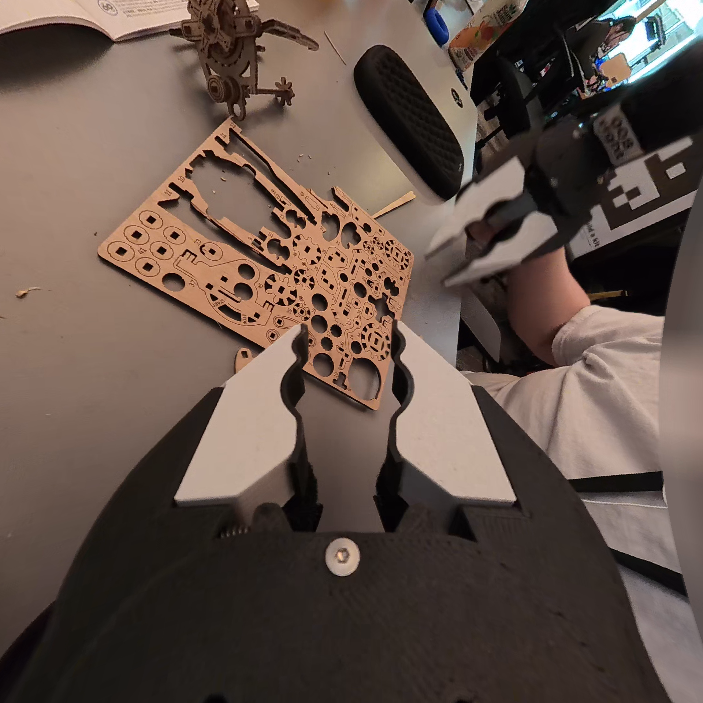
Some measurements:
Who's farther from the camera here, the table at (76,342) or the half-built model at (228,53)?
The half-built model is further away.
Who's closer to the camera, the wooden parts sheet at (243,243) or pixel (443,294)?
The wooden parts sheet at (243,243) is the nearer one.
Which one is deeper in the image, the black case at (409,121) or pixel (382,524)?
It would be the black case at (409,121).
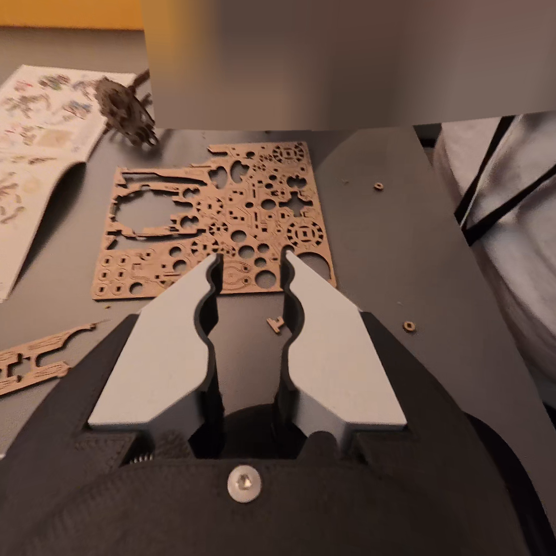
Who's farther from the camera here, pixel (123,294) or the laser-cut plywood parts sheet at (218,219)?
The laser-cut plywood parts sheet at (218,219) is further away.
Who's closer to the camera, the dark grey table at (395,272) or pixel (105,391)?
Pixel (105,391) is the nearer one.
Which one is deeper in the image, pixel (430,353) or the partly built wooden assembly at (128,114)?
It would be the partly built wooden assembly at (128,114).
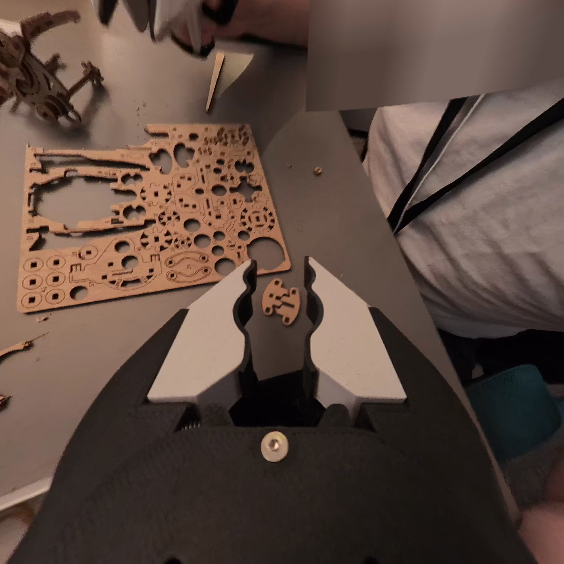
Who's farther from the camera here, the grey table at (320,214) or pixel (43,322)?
The grey table at (320,214) is further away.
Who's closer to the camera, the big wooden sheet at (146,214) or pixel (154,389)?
Pixel (154,389) is the nearer one.
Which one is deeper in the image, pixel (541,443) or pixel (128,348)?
It would be pixel (541,443).
